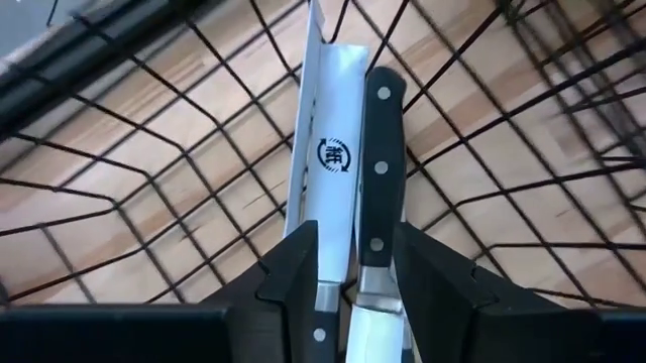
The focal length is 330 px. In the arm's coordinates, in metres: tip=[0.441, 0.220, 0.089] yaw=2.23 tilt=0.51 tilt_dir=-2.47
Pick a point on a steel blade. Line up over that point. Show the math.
Steel blade: pixel (375, 338)
Where the gripper would land: (347, 239)
Error right in the picture ≈ 0.013 m
Error up in the picture ≈ -0.045 m
Picture right, in the arm's axes = (cos(yaw), sin(yaw)) = (cos(2.23), sin(2.23)) = (-0.612, 0.790)
Picture up, in the arm's axes = (-sin(yaw), cos(yaw)) = (-0.790, -0.612)
Move = error right × picture right + error up × picture up = 0.013 × (-0.612, 0.790) + (-0.045) × (-0.790, -0.612) = (0.028, 0.038) m
New position = tip + move = (0.441, 0.220) + (0.028, 0.038) = (0.469, 0.258) m
Length of the move = √(0.028² + 0.038²) = 0.047 m
Lined up already (within 0.02 m)? 0.047 ≥ 0.02, so no
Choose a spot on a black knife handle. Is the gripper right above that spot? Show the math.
Black knife handle: pixel (381, 162)
Where the gripper would land: (347, 239)
Error right in the picture ≈ 0.015 m
Error up in the picture ≈ 0.036 m
Picture right, in the arm's axes = (cos(yaw), sin(yaw)) = (cos(2.23), sin(2.23)) = (-0.612, 0.790)
Picture up, in the arm's axes = (-sin(yaw), cos(yaw)) = (-0.790, -0.612)
Move = error right × picture right + error up × picture up = 0.015 × (-0.612, 0.790) + 0.036 × (-0.790, -0.612) = (-0.038, -0.010) m
New position = tip + move = (0.441, 0.220) + (-0.038, -0.010) = (0.403, 0.210) m
Length of the move = √((-0.038)² + (-0.010)²) = 0.039 m
Lined up (within 0.02 m)? 0.039 ≥ 0.02, so no
